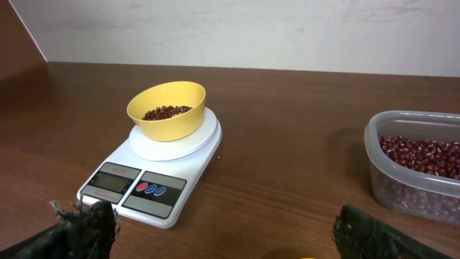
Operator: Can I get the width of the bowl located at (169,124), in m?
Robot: About 0.115 metres across.
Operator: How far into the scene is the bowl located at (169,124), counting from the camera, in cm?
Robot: Depth: 31.0 centimetres.
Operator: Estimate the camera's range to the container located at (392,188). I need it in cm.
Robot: It's about 23.9 centimetres away.
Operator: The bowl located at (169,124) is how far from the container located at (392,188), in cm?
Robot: My estimate is 26.6 centimetres.
